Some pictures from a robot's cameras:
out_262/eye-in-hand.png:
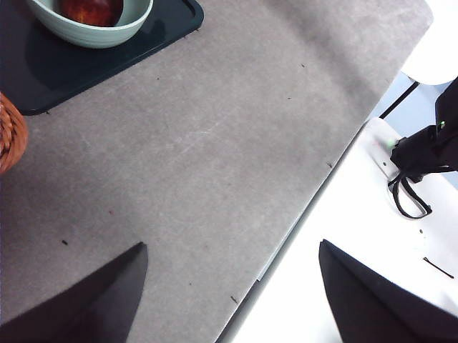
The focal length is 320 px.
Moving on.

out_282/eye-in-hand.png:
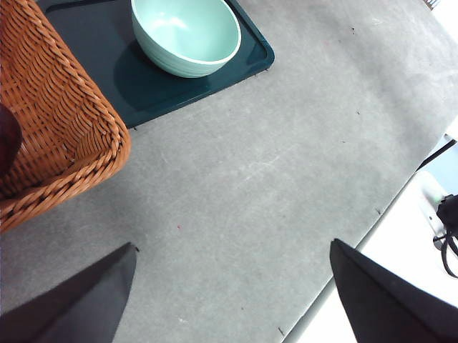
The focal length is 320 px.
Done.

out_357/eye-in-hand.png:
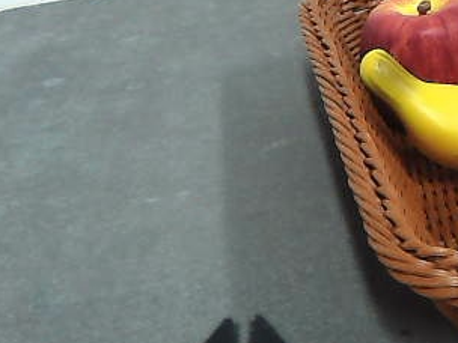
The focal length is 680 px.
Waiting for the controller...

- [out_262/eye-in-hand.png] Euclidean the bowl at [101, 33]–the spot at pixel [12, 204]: 7 inches
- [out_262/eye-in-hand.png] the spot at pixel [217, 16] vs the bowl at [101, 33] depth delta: 6 inches
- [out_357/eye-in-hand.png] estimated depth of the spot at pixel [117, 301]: 12 inches
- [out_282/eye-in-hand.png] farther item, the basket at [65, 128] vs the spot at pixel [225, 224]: the spot at pixel [225, 224]
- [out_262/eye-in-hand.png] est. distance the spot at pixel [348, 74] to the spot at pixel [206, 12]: 10 inches
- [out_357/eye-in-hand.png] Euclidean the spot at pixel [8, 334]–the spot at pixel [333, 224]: 6 inches
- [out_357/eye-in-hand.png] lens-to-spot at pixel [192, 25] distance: 24 inches
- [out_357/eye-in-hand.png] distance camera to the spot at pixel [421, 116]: 12 inches
